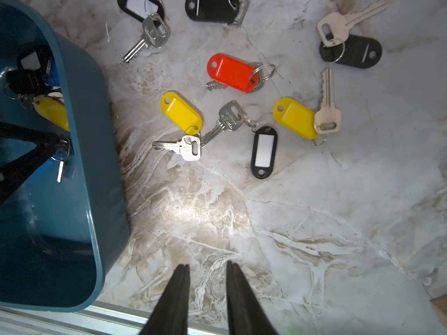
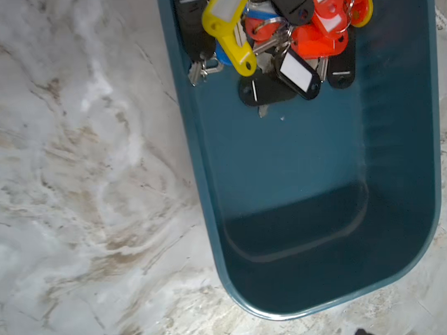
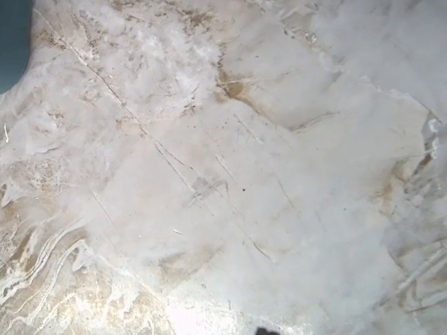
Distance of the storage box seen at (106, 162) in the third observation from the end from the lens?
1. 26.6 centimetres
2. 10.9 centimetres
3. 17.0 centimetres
3
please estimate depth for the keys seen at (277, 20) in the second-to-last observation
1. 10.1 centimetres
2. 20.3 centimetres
2
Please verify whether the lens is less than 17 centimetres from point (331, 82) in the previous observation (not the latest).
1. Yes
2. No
2
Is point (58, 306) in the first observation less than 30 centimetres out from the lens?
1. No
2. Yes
2
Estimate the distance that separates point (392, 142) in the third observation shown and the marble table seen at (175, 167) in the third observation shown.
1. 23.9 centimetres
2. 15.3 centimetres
2
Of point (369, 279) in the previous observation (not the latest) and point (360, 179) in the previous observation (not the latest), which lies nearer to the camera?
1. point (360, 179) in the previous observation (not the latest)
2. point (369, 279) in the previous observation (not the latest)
2
